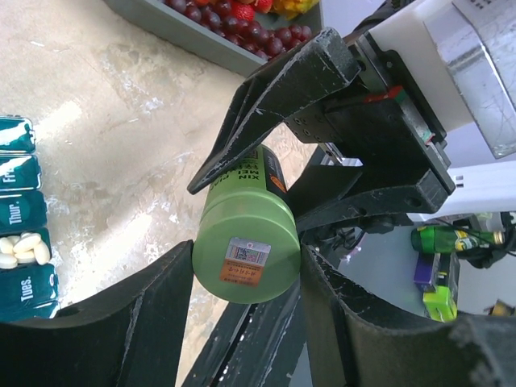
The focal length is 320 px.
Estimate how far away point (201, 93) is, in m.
0.395
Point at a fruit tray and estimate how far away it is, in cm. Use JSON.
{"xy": [151, 15], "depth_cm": 31.2}
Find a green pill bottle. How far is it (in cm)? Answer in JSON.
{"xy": [246, 255], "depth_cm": 14.0}
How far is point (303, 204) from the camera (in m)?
0.197
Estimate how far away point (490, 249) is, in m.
1.516
